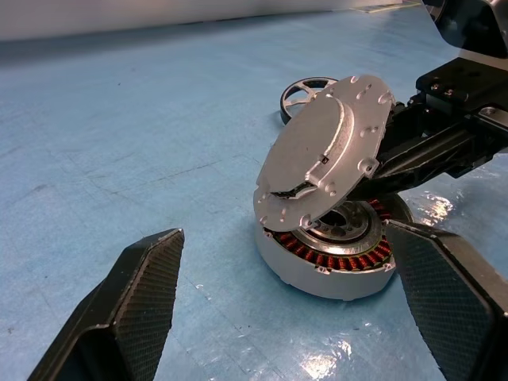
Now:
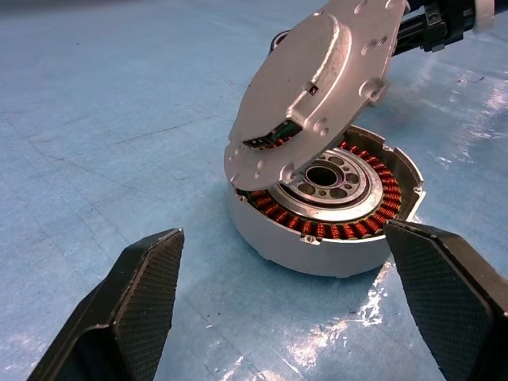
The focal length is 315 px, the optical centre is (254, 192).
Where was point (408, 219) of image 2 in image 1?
hidden
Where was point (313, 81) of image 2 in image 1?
[325, 154]
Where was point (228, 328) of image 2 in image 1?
[257, 338]
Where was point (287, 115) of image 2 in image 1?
[306, 178]
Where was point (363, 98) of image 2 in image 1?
[361, 171]
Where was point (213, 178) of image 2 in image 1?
[240, 212]
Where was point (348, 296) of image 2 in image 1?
[352, 316]
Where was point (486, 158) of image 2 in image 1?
[477, 197]
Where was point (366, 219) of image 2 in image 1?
[367, 254]
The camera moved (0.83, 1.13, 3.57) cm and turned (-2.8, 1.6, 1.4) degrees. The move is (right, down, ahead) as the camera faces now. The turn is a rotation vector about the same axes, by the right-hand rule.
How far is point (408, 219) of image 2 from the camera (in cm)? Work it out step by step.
Match in image 1: hidden, so can't triangulate
Depth by eye ≈ 13.2 cm
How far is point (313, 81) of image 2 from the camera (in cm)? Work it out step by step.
Match in image 1: (325, 154)
Lens distortion: small
With the camera's turn undone = (325, 154) rotated by (2.8, -1.6, -1.4) degrees = (315, 137)
Shift in y = 137 - 81 = 56 px
Pixels from centre = 137 - 192 = -55 px
Depth = (focal length · move down - pixels from centre · move ahead) / shift = (315 · 1.13 - (-55) · 3.57) / 56 = (355.95 - (-196.35)) / 56 = 552.3 / 56 = 9.9 cm
